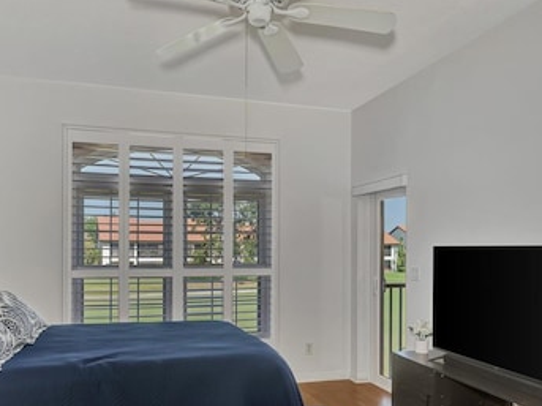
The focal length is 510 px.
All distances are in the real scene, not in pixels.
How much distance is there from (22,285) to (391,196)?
10.7 ft

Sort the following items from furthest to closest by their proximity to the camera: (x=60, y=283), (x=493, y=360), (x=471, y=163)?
1. (x=60, y=283)
2. (x=471, y=163)
3. (x=493, y=360)

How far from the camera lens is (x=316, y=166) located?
202 inches

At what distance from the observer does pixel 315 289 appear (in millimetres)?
4999

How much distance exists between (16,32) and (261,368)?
2.68 m

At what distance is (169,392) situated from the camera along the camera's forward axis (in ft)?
7.91

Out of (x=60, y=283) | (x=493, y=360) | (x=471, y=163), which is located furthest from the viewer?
(x=60, y=283)

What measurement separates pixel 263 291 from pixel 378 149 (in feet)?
5.61

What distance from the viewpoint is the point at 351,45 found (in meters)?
3.60

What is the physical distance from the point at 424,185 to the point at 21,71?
10.8 feet

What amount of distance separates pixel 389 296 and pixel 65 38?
3.48m

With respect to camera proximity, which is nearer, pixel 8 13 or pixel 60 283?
pixel 8 13

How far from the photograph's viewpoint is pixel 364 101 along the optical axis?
4906 mm

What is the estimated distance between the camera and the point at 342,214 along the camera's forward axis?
513 cm

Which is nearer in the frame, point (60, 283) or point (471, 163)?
point (471, 163)

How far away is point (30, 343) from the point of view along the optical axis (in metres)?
2.91

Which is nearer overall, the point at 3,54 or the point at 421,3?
the point at 421,3

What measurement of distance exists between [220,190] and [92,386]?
8.96ft

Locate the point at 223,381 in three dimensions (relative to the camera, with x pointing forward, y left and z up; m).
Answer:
(2.48, 0.23, -0.89)

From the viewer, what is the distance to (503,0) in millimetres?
2973

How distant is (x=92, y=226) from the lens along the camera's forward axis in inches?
178

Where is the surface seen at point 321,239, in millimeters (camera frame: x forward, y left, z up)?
(5060, -502, -369)

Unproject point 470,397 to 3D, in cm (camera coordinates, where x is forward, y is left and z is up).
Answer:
(289, -116, -113)
